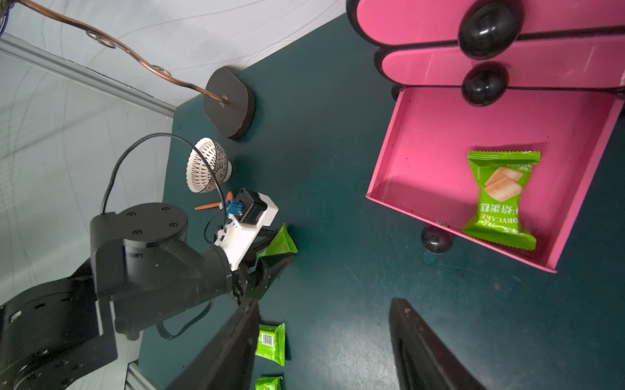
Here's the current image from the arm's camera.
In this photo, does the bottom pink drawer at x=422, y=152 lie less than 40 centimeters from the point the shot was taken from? yes
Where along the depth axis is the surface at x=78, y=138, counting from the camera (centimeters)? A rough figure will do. Looks like 57 centimeters.
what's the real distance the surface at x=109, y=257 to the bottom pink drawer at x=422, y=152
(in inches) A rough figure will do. approx 13 inches
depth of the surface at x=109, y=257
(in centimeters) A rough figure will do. 19 centimeters from the camera.
